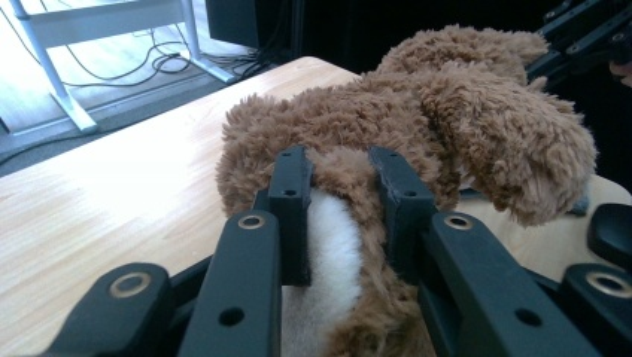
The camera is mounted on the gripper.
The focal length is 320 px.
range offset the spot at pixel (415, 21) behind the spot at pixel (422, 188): 47.1 inches
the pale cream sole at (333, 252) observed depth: 3.6 inches
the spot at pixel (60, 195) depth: 14.3 inches
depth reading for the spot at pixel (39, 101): 61.8 inches
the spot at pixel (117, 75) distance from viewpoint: 72.1 inches
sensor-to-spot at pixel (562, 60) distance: 9.2 inches
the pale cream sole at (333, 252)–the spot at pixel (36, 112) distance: 77.3 inches
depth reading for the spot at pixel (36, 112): 59.4 inches
